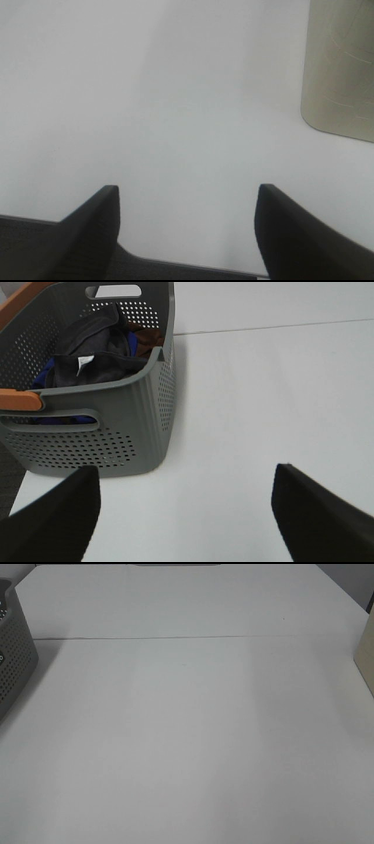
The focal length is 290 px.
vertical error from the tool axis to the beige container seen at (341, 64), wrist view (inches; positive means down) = -1.1
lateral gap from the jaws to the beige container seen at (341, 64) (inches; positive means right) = 6.2
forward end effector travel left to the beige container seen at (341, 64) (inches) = 7.5
